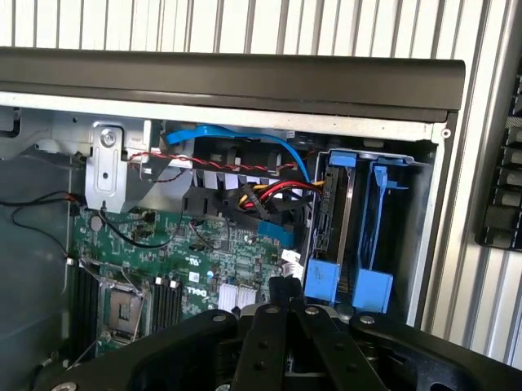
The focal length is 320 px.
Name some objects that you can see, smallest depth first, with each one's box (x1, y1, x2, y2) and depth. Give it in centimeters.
silver metal bracket: [431, 123, 452, 144], 18.0 cm
silver metal bracket: [85, 125, 128, 213], 32.1 cm
green motherboard: [72, 209, 281, 336], 39.5 cm

